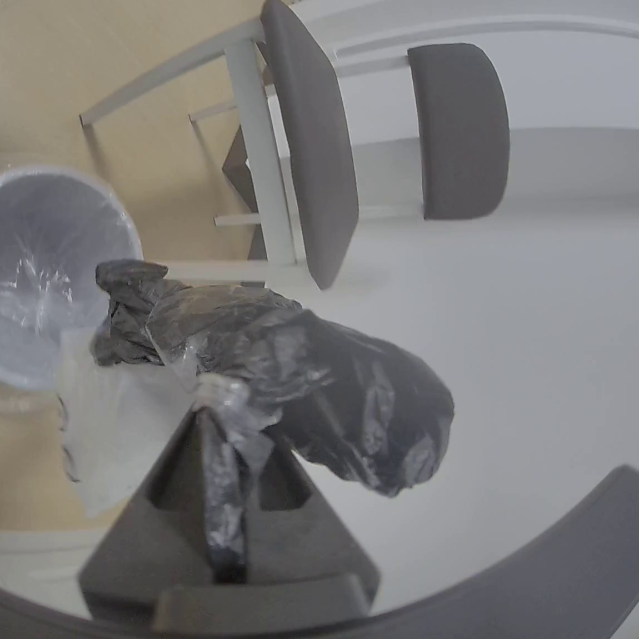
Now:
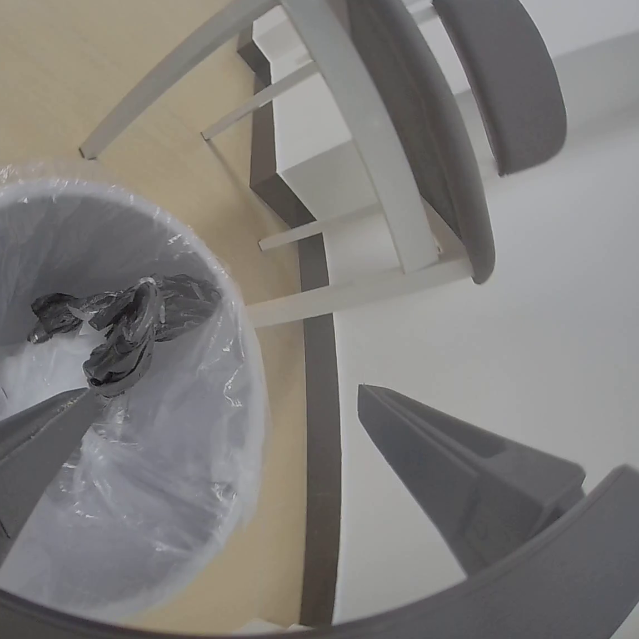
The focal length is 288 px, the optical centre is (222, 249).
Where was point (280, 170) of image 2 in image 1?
[248, 162]
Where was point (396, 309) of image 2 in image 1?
[314, 304]
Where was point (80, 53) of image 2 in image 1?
[100, 31]
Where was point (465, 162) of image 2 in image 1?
[313, 201]
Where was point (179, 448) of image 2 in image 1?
[84, 321]
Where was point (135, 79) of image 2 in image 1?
[143, 60]
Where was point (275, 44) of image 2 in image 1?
hidden
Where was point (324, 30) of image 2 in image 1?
[248, 85]
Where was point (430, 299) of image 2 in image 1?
[344, 305]
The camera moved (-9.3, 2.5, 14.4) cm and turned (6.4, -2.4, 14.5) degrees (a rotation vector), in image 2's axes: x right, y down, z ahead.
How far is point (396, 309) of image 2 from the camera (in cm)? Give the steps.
Match in image 1: (314, 304)
Lens distortion: too large to triangulate
Estimated depth: about 67.5 cm
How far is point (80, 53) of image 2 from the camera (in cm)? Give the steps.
Match in image 1: (100, 31)
Lens distortion: too large to triangulate
Estimated depth: about 46.2 cm
